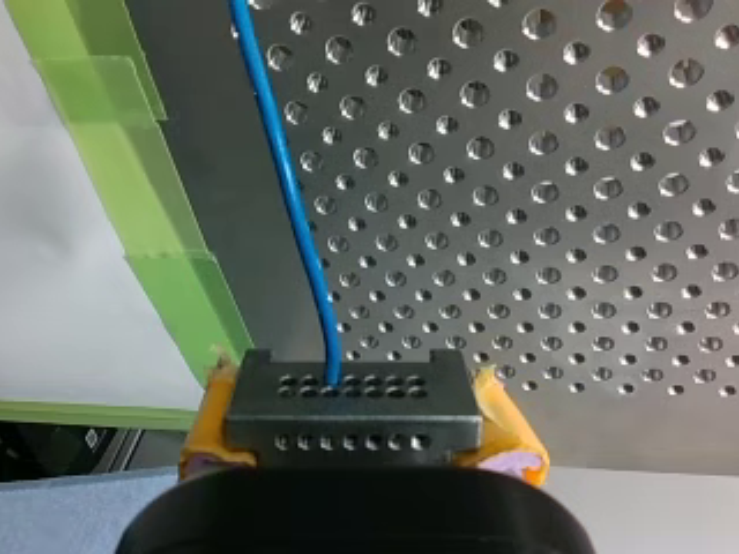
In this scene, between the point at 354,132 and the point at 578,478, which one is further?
the point at 578,478

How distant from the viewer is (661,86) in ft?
0.70

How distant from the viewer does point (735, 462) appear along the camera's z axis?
336mm

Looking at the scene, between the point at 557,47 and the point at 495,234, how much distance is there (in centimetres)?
7.5

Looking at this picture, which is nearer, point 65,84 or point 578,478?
point 65,84

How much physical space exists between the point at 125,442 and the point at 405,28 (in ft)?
2.88

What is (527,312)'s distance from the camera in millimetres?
290

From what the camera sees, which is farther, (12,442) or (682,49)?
(12,442)

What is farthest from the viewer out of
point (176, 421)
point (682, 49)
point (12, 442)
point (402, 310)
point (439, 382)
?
point (12, 442)

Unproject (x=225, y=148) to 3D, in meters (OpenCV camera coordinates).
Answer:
(-0.053, -0.047, 0.257)

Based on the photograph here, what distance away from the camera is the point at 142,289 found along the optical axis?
32.5 cm

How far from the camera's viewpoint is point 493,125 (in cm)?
23.1

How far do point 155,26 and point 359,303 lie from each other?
0.14 meters

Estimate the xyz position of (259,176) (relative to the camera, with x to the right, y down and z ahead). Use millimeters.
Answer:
(-42, -38, 263)

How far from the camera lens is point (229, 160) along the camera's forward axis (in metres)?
0.26

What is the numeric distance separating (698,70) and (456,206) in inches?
3.43

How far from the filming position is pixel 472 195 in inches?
9.94

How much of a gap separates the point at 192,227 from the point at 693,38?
192mm

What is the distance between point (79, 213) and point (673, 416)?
27.8 cm

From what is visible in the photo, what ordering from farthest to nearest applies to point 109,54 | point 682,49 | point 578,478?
point 578,478
point 109,54
point 682,49

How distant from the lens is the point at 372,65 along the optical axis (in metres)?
0.22

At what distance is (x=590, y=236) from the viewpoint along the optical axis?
0.840 feet

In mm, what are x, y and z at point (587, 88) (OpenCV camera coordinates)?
(66, -57, 217)
